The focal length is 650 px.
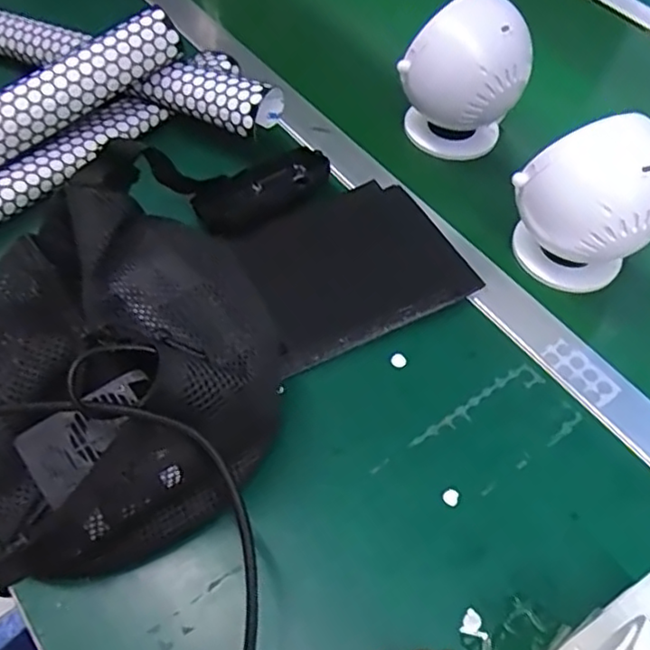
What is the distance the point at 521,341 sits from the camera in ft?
1.519

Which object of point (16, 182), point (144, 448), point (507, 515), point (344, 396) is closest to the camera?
point (144, 448)

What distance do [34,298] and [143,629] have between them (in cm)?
19.4

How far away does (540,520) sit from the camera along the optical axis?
38.6 centimetres

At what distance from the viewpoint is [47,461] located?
1.151 ft

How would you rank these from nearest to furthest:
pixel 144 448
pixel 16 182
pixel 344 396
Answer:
pixel 144 448
pixel 344 396
pixel 16 182

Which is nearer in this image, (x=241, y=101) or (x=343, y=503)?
(x=343, y=503)

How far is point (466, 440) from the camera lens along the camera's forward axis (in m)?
0.420

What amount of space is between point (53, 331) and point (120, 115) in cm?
23.5

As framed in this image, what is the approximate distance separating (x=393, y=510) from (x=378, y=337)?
12.4 cm

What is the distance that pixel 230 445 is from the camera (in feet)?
1.240

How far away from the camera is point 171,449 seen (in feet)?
1.167

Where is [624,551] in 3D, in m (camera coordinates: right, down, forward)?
(0.177, 0.134, 0.372)

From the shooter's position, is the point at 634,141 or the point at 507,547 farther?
the point at 634,141

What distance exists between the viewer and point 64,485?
354mm

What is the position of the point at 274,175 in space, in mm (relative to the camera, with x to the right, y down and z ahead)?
(-40, -121, 538)

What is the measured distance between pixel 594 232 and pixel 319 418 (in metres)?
0.220

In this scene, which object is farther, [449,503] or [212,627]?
[449,503]

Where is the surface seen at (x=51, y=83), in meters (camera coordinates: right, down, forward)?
(-0.199, -0.176, 0.494)

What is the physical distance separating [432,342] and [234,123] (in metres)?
0.236

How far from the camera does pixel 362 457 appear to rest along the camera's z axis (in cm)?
40.7

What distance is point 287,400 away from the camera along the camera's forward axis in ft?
1.413

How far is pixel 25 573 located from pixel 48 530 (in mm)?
32
